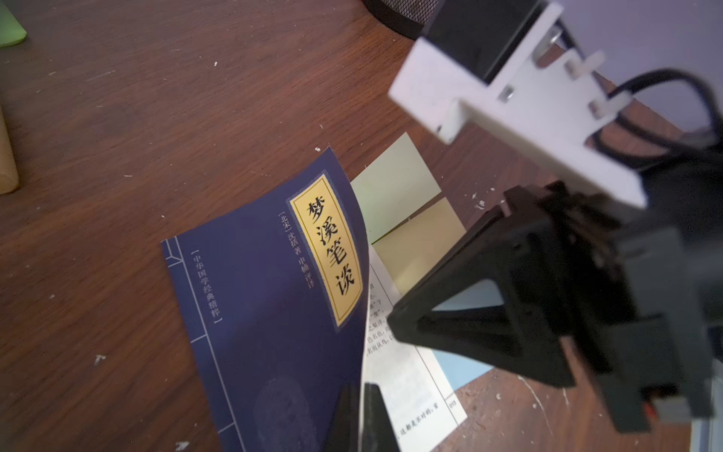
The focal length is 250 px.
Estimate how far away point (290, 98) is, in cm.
24.5
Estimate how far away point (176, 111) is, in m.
0.213
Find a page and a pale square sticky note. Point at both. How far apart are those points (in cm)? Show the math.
Page: pixel (425, 410), depth ≈ 16.6 cm
Pale square sticky note: pixel (392, 203), depth ≈ 22.0 cm
Gap in the image plane ≈ 13.5 cm
Depth gap = 22.0 - 16.6 = 5.4 cm
Straight-line distance = √(gap in the image plane² + depth gap²) = √(13.5² + 5.4²) = 14.5 cm
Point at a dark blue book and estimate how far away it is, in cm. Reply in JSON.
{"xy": [269, 270], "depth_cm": 17.8}
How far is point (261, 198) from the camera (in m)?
0.198
